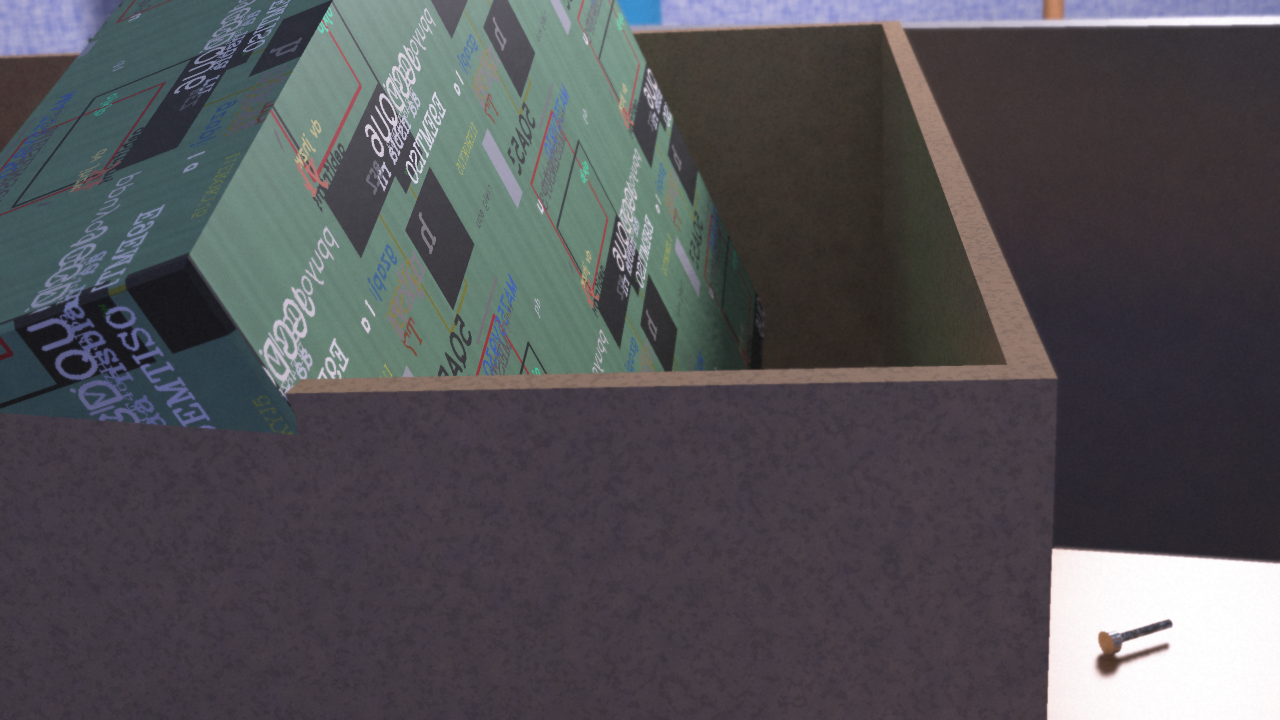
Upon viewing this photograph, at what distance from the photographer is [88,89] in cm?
27.1

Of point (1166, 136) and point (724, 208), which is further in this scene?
point (1166, 136)

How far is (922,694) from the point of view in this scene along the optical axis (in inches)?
8.40

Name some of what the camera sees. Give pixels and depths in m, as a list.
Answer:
- bolt (1116, 639): 0.475 m

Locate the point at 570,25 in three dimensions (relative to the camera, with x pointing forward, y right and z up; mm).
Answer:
(358, -15, 70)

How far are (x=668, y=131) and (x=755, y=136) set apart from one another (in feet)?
0.29

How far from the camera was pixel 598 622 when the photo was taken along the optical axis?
21.4 cm

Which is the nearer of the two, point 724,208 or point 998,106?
point 724,208

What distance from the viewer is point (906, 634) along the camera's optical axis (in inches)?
8.30

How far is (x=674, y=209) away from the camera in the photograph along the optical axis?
1.287ft

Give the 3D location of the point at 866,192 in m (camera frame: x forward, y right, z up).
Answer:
(0.493, 0.065, 0.048)

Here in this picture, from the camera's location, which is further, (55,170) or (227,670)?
(55,170)

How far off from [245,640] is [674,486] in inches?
2.34

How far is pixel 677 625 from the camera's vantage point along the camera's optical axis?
0.699 feet

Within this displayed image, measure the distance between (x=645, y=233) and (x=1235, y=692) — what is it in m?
0.21

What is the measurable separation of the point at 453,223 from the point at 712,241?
153 millimetres

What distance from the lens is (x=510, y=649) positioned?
0.22 meters

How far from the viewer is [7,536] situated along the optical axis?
0.711ft
